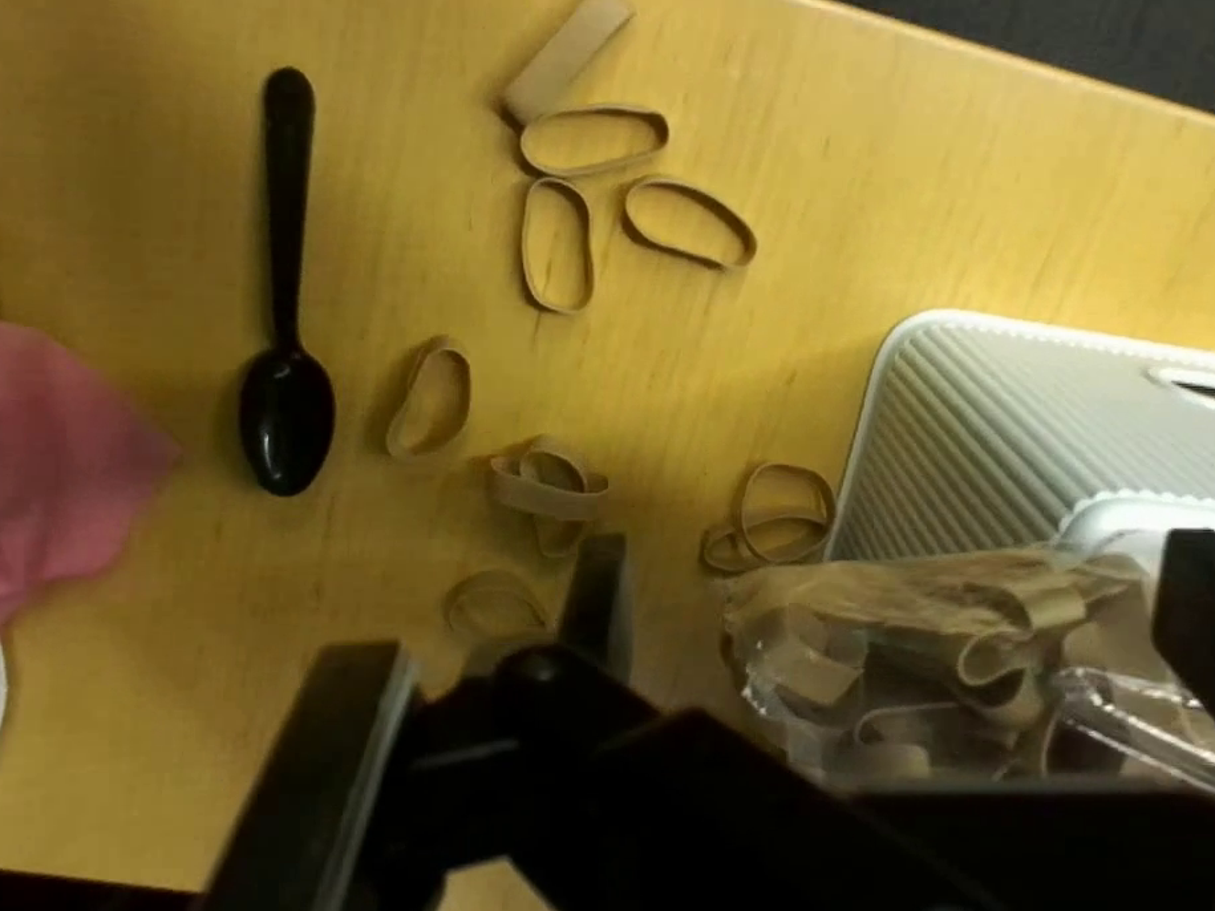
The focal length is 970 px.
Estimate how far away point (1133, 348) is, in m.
0.401
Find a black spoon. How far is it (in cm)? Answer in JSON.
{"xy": [284, 393], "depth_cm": 36.9}
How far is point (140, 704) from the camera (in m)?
0.432
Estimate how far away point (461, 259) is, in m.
0.368
